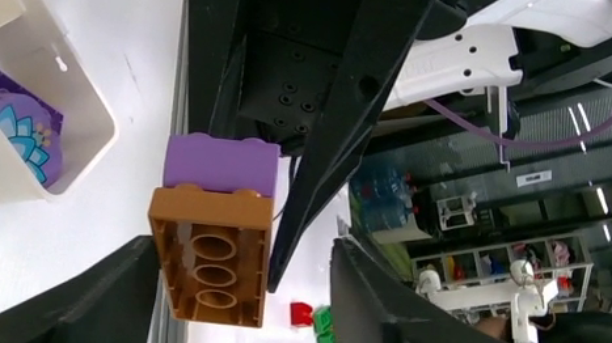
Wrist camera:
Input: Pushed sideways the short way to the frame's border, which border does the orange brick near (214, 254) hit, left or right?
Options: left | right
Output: left
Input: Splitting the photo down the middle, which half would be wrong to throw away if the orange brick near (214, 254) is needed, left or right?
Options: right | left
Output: left
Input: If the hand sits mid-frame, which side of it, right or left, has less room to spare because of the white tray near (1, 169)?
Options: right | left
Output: left
